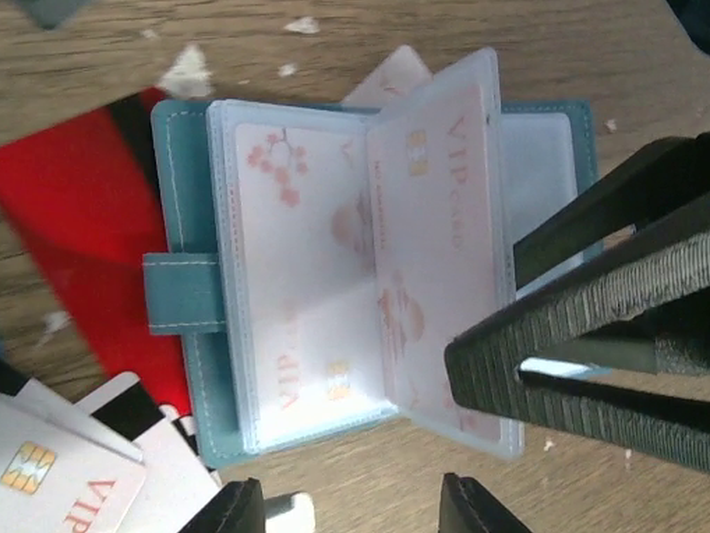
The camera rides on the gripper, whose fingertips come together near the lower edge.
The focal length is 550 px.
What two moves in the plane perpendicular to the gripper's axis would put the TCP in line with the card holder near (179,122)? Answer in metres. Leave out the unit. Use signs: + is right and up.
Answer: [-0.048, 0.056]
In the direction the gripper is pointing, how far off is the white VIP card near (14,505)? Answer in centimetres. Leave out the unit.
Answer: 3.1
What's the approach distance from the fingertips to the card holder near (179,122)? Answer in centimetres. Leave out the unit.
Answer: 8.6
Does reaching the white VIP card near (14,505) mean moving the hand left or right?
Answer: left
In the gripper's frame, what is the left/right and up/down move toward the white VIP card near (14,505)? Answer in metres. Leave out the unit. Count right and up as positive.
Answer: [-0.085, -0.030]
